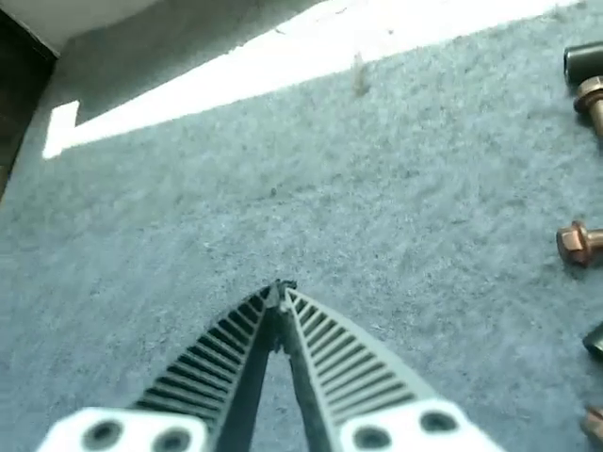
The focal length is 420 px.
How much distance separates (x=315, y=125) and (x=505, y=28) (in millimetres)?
132

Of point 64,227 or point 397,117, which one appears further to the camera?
point 64,227

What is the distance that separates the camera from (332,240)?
257mm

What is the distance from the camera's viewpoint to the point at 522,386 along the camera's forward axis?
185 millimetres

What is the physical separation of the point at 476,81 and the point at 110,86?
381 millimetres

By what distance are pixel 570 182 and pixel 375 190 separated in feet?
0.327

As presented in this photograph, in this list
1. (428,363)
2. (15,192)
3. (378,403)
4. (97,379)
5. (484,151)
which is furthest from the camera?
(15,192)

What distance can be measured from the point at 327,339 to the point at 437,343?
122 millimetres

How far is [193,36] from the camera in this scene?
1.396 ft

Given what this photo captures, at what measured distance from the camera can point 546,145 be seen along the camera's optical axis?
8.68 inches

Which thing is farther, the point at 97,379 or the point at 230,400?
the point at 97,379

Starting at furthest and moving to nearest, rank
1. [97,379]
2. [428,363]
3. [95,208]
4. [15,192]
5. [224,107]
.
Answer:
[15,192] → [95,208] → [224,107] → [97,379] → [428,363]

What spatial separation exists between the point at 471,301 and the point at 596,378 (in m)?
0.057

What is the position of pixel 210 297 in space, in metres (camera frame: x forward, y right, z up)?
(0.285, -0.061, -0.048)

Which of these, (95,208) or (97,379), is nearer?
(97,379)

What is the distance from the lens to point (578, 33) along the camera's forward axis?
0.778ft

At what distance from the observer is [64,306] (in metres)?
0.354

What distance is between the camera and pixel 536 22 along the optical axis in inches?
9.93

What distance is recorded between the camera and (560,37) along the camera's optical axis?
0.241m

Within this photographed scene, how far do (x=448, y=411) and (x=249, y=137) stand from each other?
280 millimetres

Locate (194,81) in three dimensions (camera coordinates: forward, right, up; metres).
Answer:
(0.394, -0.099, 0.133)

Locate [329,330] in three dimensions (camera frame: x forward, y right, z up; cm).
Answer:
(10.8, 0.7, -2.7)

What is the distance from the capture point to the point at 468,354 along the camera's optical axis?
0.653 feet
